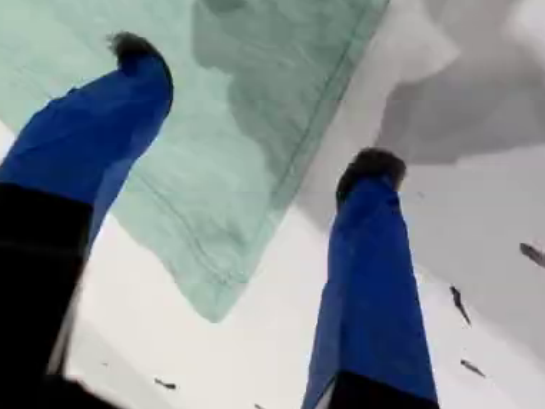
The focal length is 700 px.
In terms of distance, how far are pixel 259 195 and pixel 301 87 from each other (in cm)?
4.4

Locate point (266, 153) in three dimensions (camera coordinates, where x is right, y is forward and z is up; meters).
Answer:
(-0.002, 0.208, 0.015)

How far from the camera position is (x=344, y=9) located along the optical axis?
167 millimetres

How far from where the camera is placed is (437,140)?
0.17 metres

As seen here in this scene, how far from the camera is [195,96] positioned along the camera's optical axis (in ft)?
0.71

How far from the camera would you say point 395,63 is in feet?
0.54

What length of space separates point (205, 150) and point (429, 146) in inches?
3.30

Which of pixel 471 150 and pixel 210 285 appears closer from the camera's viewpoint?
pixel 471 150

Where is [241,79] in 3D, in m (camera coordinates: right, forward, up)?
(-0.009, 0.200, 0.035)

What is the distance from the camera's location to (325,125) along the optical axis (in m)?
0.19

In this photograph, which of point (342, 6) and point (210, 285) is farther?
point (210, 285)

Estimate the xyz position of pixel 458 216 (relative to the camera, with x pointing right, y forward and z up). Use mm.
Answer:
(46, 171, -3)

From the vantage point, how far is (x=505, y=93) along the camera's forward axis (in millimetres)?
148

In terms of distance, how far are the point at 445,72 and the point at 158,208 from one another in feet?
0.45

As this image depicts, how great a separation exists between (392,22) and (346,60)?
17 millimetres

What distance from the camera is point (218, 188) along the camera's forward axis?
23.1cm

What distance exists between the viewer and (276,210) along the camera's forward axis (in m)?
0.22

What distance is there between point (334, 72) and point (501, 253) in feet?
0.20

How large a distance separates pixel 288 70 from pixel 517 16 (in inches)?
2.58

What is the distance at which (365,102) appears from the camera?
174 millimetres
